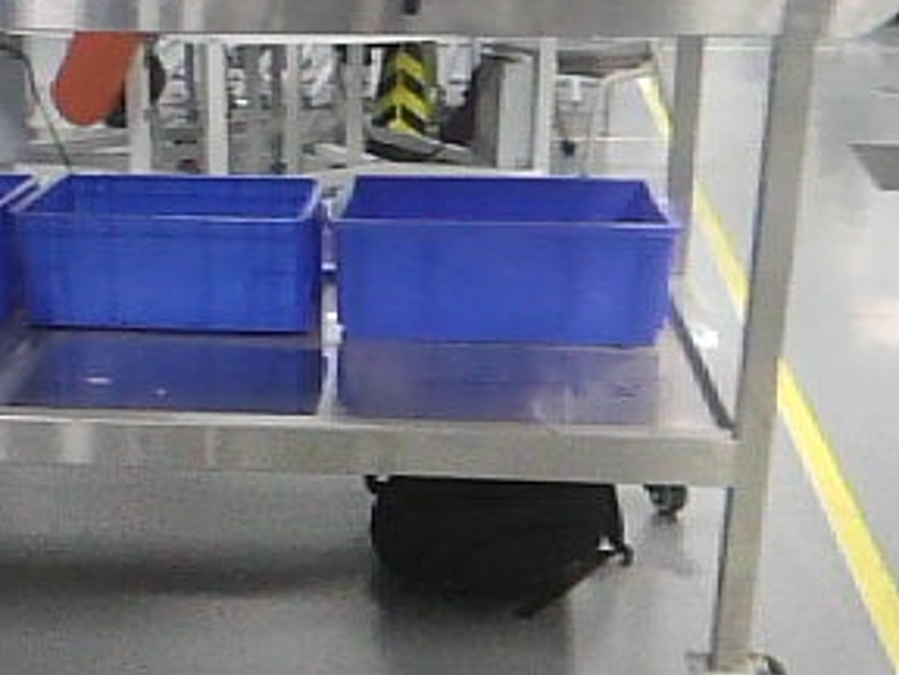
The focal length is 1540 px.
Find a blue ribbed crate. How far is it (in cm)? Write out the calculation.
Location: (123, 251)
Edge pixels: (20, 253), (319, 253)
Size in pixels = 319 - 20 = 299 px
Real size ≈ 40.2 cm
Distance from the camera = focal length * real size / size in pixels = 1540 * 40.2 / 299 = 207.1 cm
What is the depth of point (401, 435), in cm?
169.3
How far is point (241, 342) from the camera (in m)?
2.028
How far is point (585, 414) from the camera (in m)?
1.744
